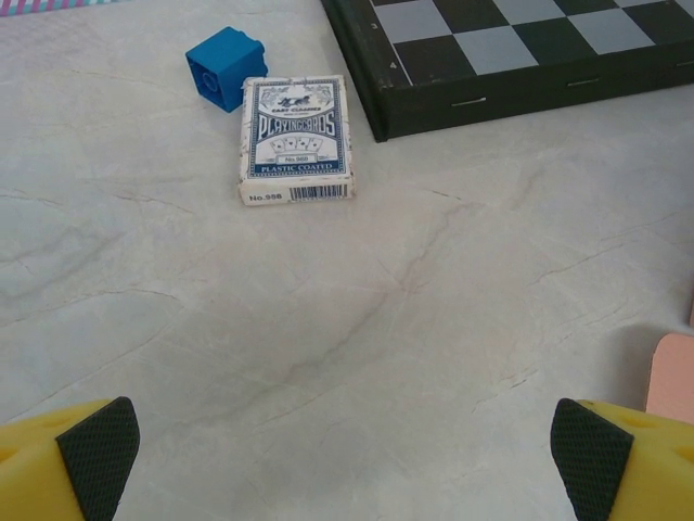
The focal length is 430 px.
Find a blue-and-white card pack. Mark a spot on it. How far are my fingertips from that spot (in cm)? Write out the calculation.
Where the fingertips would meet: pixel (344, 423), depth ≈ 9.3 cm
Blue-and-white card pack: pixel (295, 135), depth ≈ 25.2 cm
Ahead = object depth - fingertip depth = 25.2 - 9.3 = 15.9 cm
Right of the fingertips ≈ -2.8 cm
Down from the fingertips ≈ -11.0 cm
Total distance = √(ahead² + right² + down²) = √(15.9² + (-2.8)² + (-11.0)²) = 19.5 cm
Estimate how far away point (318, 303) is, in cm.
22.2
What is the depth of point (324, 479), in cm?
18.2
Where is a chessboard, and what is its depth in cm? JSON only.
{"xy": [435, 64], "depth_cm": 25.2}
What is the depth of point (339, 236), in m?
0.242
